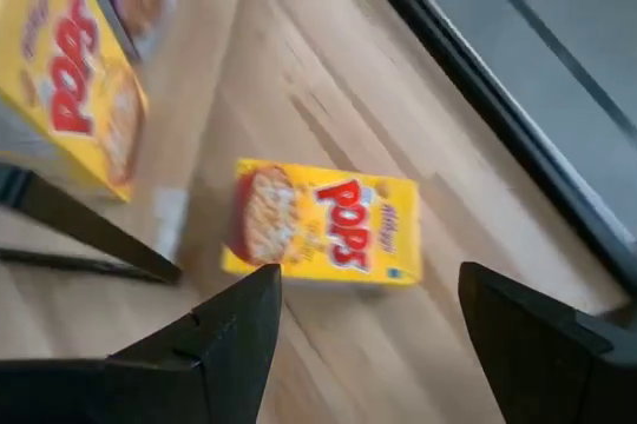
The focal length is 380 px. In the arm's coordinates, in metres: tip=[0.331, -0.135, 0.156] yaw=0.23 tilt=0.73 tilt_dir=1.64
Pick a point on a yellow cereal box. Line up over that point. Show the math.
Yellow cereal box: pixel (324, 222)
Spot straight below the gripper: (321, 322)
Offset right in the picture ≈ -0.003 m
Offset up in the picture ≈ 0.057 m
Picture right, in the arm's axes = (cos(yaw), sin(yaw)) = (cos(0.23), sin(0.23)) = (0.974, 0.228)
Picture up, in the arm's axes = (-sin(yaw), cos(yaw)) = (-0.228, 0.974)
Move = offset right × picture right + offset up × picture up = -0.003 × (0.974, 0.228) + 0.057 × (-0.228, 0.974) = (-0.016, 0.055) m
New position = tip + move = (0.331, -0.135) + (-0.016, 0.055) = (0.315, -0.080) m
Length of the move = √((-0.016)² + 0.055²) = 0.057 m
Lined up before moving (within 0.02 m)? 0.057 ≥ 0.02, so no
